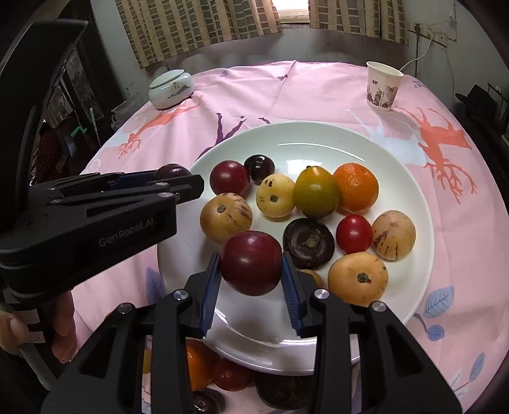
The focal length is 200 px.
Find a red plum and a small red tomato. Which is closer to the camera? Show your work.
Red plum: pixel (251, 263), depth: about 10.2 cm
Small red tomato: pixel (354, 233), depth: about 13.5 cm
Comparison: 10.2 < 13.5
Closer: red plum
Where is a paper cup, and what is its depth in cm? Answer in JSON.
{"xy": [383, 86], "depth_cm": 22.7}
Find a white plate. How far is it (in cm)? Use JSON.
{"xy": [318, 140], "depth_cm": 21.7}
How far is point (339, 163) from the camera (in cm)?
20.3
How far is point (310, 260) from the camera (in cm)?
13.9
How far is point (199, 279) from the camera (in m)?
0.090
